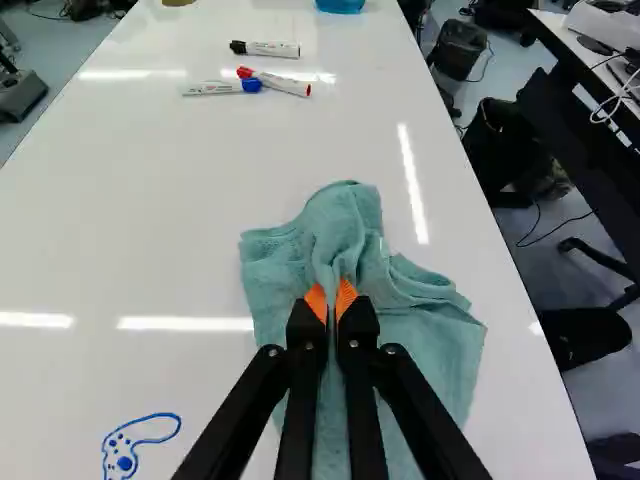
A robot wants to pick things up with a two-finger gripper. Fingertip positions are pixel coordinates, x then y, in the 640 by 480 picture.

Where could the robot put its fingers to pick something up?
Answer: [[248, 99], [262, 69]]

